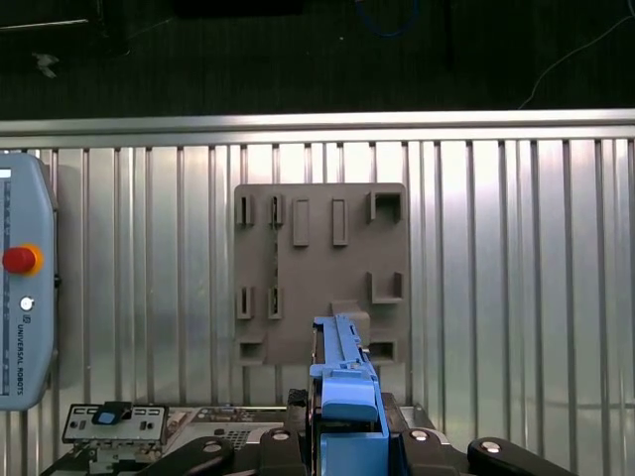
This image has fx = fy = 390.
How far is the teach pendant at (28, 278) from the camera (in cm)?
44.4
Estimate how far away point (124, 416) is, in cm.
34.9
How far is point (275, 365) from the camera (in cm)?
47.5
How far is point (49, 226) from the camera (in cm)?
44.0
